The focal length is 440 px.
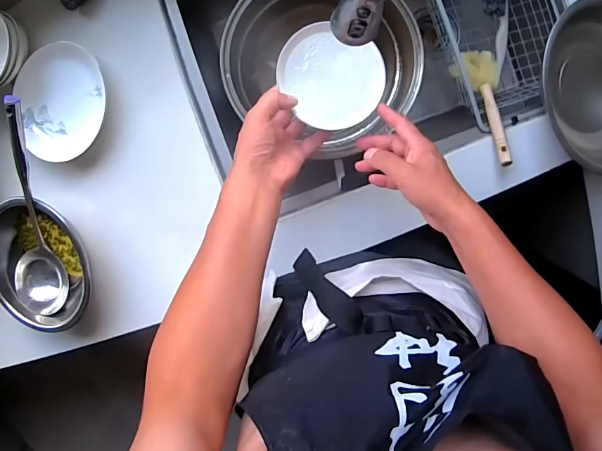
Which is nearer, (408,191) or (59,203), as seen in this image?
(408,191)

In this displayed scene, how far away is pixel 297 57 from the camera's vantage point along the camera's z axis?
1.609 feet

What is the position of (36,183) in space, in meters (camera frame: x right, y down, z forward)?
(-0.440, -0.055, 0.618)

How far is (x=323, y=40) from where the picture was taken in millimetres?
484

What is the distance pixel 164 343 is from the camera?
376mm

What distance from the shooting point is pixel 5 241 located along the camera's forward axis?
62.5cm

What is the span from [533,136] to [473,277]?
0.341 m

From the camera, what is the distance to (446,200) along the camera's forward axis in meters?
0.422

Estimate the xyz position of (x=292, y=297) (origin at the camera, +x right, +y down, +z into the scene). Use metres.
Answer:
(-0.010, 0.085, 0.508)

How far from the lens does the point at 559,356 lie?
0.337 m

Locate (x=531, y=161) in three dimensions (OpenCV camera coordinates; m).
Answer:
(0.373, -0.098, 0.629)

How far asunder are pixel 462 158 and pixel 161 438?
57.9 centimetres

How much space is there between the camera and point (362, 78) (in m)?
0.487

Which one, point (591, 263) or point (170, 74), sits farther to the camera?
point (591, 263)

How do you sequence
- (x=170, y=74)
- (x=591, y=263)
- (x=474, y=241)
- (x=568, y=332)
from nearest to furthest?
1. (x=568, y=332)
2. (x=474, y=241)
3. (x=170, y=74)
4. (x=591, y=263)

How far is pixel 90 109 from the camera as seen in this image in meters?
0.576

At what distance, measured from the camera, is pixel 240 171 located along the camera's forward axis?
0.456 metres

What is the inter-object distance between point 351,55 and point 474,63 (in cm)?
32.1

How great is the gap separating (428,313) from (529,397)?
0.533 ft

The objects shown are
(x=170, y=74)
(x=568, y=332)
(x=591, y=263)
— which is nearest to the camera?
(x=568, y=332)

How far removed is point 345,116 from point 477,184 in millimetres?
289

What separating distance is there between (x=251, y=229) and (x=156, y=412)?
0.206m

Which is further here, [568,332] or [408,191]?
[408,191]
